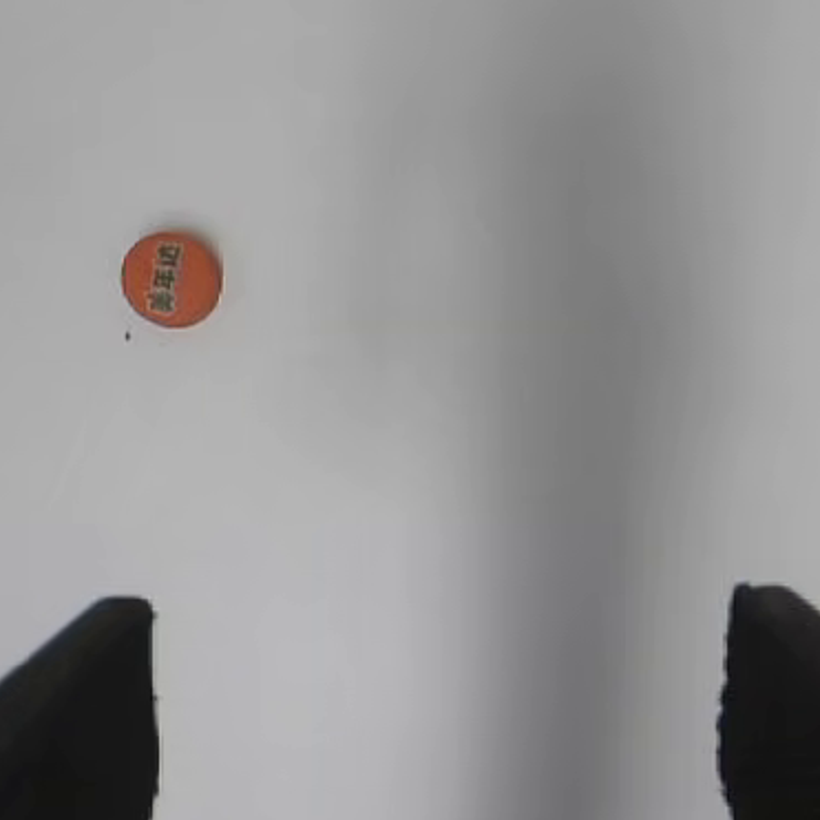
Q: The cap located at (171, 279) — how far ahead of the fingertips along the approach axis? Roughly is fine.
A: 22 cm
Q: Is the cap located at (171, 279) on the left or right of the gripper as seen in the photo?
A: left
